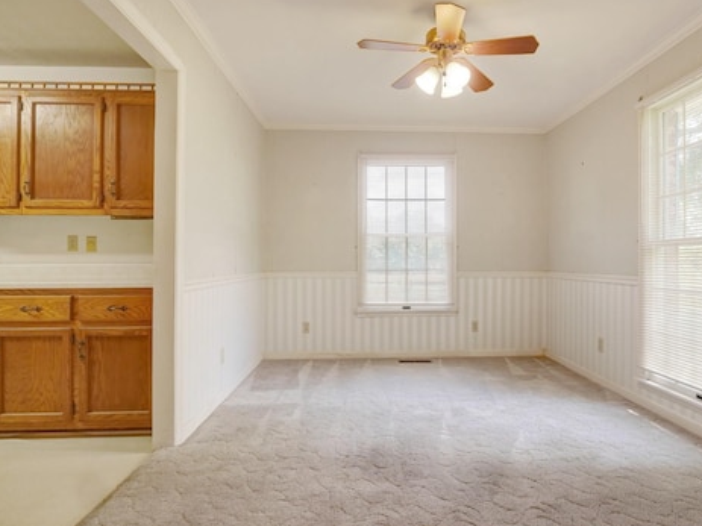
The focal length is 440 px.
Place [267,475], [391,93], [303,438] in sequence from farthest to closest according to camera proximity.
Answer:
[391,93] > [303,438] > [267,475]

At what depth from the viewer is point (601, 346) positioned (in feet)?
12.3

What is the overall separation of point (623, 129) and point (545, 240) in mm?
1737

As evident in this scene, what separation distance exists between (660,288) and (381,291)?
2739 millimetres

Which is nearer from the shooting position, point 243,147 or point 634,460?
point 634,460

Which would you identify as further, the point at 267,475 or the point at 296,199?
the point at 296,199

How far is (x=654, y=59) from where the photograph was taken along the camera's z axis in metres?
3.03

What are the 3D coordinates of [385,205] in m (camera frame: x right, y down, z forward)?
(0.41, -0.66, 4.98)

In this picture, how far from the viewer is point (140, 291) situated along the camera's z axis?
9.35ft

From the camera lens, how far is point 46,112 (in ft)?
10.0

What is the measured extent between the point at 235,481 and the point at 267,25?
8.93 ft

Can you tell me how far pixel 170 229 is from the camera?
8.52 ft

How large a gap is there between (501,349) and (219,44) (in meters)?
4.07

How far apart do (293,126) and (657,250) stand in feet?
12.3

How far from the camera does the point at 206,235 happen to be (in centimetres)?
313

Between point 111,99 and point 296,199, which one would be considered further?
point 296,199

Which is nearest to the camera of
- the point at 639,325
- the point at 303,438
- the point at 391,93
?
the point at 303,438

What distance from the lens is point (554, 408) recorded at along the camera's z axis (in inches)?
123

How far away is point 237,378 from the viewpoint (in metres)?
3.90

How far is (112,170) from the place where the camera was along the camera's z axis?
304 centimetres

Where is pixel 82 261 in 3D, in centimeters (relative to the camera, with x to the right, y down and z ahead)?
(-199, -1, 341)

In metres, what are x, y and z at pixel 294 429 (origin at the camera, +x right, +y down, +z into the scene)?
(-0.36, 1.09, 2.87)

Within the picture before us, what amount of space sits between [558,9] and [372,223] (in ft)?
9.33
